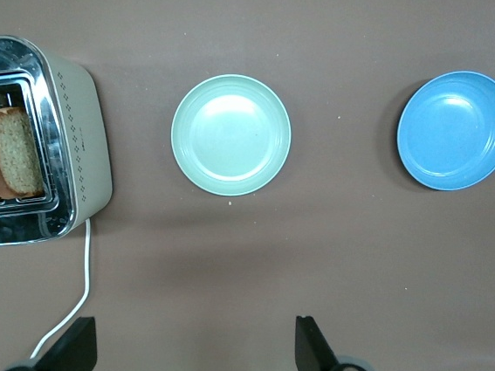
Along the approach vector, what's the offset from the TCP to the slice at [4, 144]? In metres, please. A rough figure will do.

about 0.22 m

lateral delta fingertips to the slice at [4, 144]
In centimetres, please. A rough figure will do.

left: 23 cm

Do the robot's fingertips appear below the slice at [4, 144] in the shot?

yes

